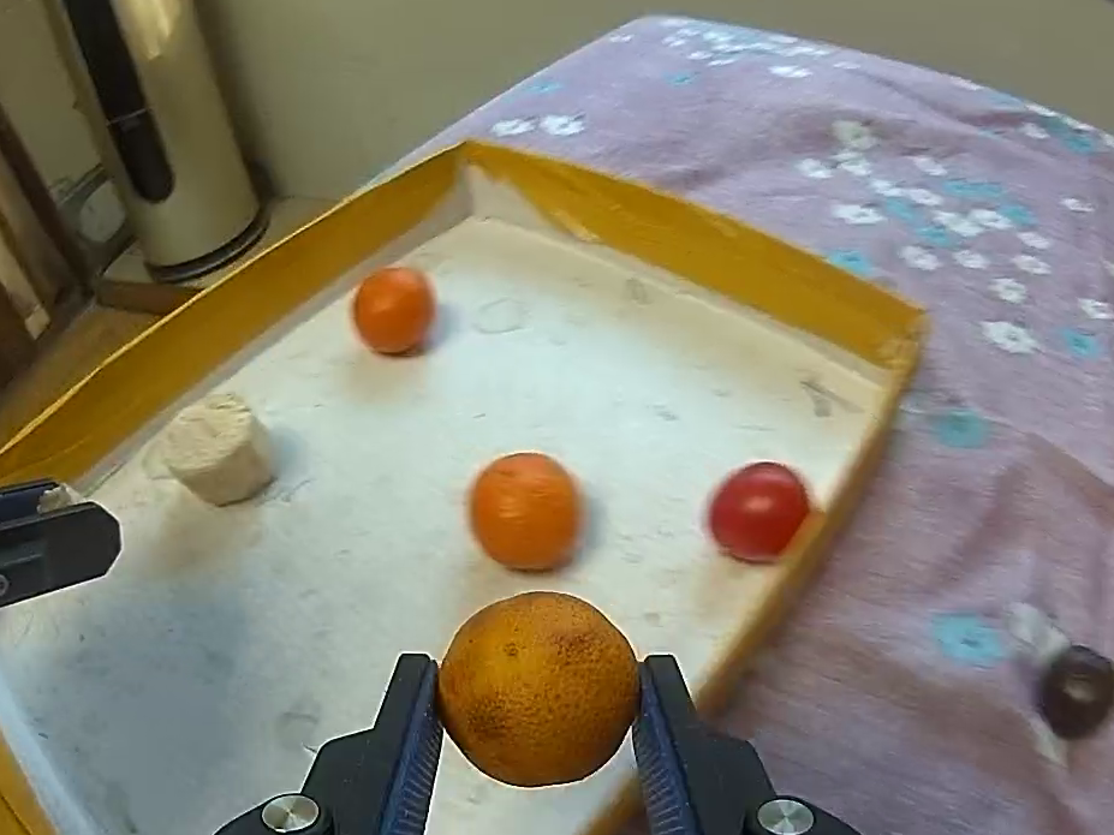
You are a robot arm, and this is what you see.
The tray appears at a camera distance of 11.4 inches.
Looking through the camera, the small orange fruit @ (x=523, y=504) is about 8.2 inches away.
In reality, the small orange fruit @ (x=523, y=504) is 1.3 inches wide.
